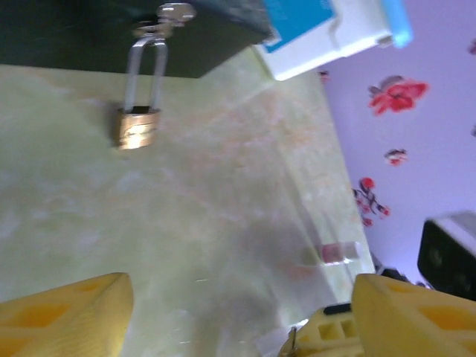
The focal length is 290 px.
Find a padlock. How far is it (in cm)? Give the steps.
Location: (136, 130)
Edge pixels: (134, 148), (151, 34)
Size in pixels = √((151 − 134)² + (148 − 34)²) = 115 px
Actual size ≈ 7.2 cm
Depth = focal length × actual size ÷ size in pixels = 290 × 7.2 ÷ 115 = 18.2 cm
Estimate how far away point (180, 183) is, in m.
0.23
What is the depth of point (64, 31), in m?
0.15
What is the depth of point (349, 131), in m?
0.71
